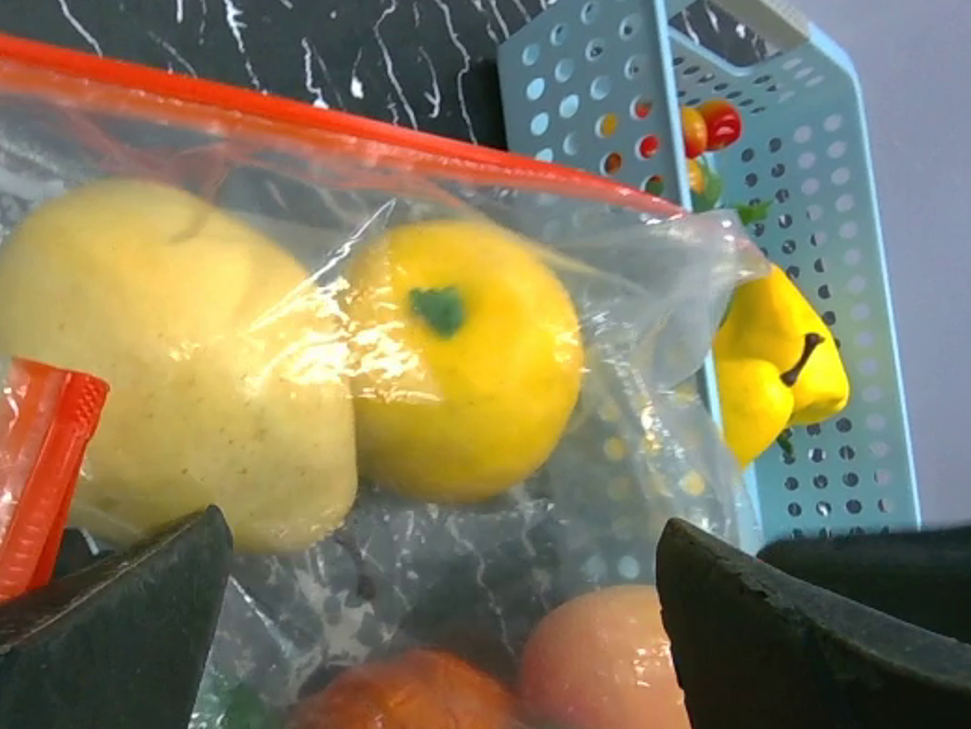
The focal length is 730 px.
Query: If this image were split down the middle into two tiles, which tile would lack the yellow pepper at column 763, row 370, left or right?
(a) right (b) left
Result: b
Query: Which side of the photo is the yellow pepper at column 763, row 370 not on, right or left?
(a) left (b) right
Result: a
